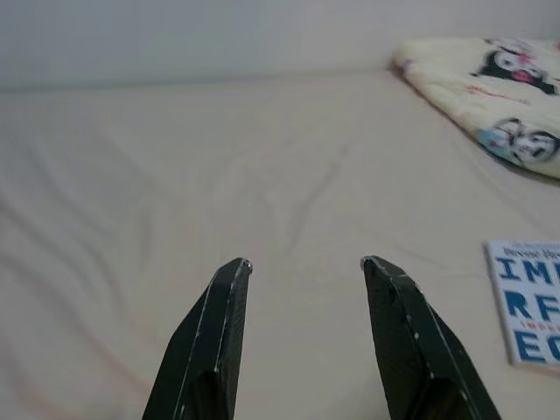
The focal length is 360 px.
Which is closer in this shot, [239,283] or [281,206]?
[239,283]

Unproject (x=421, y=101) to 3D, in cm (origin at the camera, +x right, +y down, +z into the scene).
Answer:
(34.1, -26.8, 88.2)

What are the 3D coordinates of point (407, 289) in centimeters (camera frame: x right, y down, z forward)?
(3.0, 1.9, 8.7)

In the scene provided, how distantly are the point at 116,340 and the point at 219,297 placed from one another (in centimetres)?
38.7

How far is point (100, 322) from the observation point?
1.374 feet

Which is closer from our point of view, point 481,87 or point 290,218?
point 290,218

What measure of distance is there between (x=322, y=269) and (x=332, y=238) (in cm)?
6.1

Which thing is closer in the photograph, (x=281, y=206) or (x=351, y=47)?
(x=281, y=206)

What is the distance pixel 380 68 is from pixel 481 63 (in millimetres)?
258

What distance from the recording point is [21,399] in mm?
362

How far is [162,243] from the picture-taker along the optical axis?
504 mm

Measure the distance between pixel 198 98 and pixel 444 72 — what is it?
0.605m

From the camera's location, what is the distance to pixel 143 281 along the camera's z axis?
0.460 meters

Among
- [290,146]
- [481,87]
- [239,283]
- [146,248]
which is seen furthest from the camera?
[481,87]

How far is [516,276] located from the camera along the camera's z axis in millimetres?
510

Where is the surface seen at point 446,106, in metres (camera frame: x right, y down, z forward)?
(0.381, -0.241, 0.833)

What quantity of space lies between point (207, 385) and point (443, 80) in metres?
0.970

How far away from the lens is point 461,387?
6.5cm

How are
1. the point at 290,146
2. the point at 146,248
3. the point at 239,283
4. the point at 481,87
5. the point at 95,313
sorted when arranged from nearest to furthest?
the point at 239,283
the point at 95,313
the point at 146,248
the point at 290,146
the point at 481,87

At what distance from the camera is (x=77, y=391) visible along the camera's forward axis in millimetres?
370

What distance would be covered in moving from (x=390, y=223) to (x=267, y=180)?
216 millimetres

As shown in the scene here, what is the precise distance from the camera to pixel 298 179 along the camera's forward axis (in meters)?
0.631

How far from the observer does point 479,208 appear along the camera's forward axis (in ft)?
2.030
